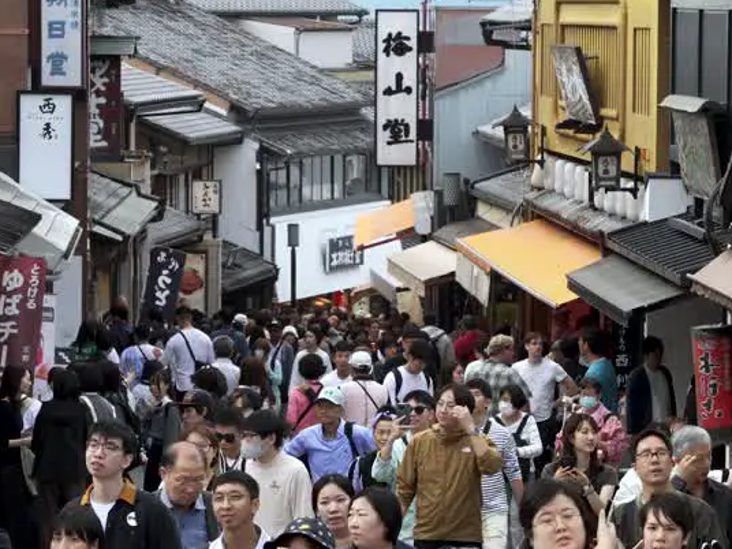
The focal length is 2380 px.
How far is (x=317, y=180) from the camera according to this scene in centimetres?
6093

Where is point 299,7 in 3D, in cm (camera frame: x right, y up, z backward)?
(-197, 794, -7070)

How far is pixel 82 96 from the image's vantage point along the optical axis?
1164 inches

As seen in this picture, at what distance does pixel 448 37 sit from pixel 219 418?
126 ft

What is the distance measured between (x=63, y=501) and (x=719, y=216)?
7.67m

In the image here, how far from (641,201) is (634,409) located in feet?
16.3

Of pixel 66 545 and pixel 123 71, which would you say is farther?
pixel 123 71

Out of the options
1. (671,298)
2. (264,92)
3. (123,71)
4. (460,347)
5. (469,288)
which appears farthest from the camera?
(264,92)

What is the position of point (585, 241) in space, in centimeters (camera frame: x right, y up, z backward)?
(265, 41, -2884)

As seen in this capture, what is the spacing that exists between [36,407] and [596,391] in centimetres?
504

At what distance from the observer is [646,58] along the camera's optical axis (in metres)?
26.3

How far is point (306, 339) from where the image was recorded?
2837cm

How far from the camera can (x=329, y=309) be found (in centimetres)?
5091

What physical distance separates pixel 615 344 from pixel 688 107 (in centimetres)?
517

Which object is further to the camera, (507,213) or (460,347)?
(507,213)

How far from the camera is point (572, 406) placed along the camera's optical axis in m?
19.2

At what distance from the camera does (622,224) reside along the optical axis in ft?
86.6

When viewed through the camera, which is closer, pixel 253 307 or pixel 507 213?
pixel 507 213

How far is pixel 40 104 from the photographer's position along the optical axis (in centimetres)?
2753

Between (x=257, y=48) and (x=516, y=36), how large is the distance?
20.8m

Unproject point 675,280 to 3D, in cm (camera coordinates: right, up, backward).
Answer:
(288, -6, -2224)

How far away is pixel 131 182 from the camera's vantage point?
41.5 meters

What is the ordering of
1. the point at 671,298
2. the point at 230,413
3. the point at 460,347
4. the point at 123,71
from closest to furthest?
1. the point at 230,413
2. the point at 671,298
3. the point at 460,347
4. the point at 123,71
